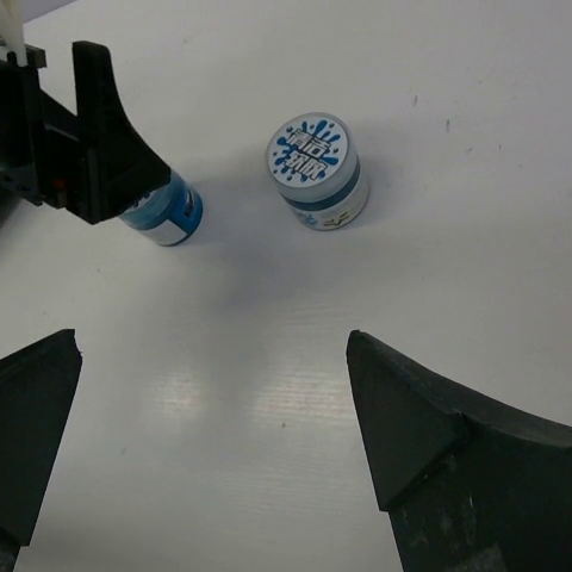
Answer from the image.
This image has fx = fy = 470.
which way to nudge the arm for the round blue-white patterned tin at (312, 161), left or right Right.
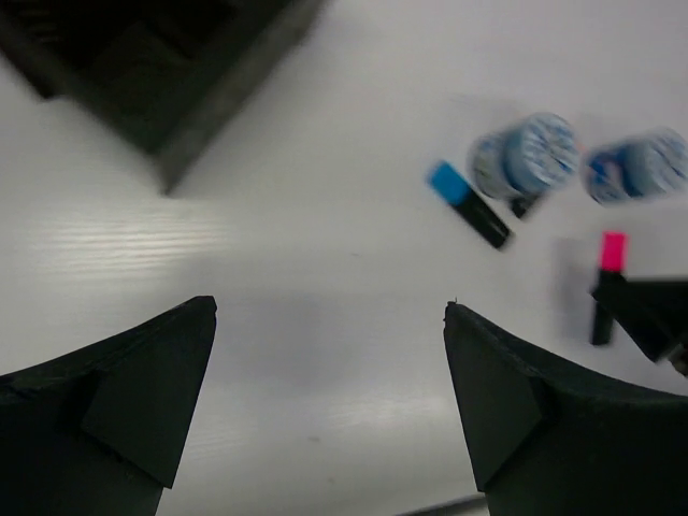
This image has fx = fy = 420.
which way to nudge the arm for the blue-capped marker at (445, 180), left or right Right.
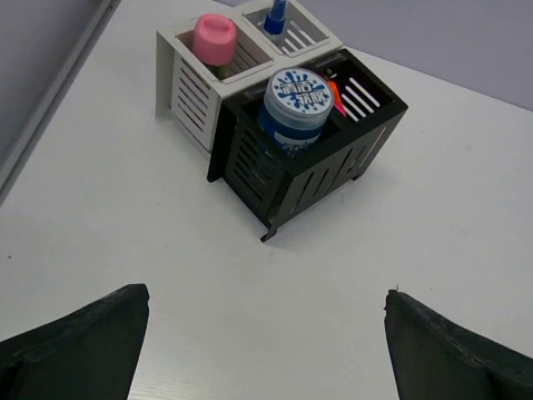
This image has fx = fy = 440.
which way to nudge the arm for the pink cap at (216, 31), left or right Left.
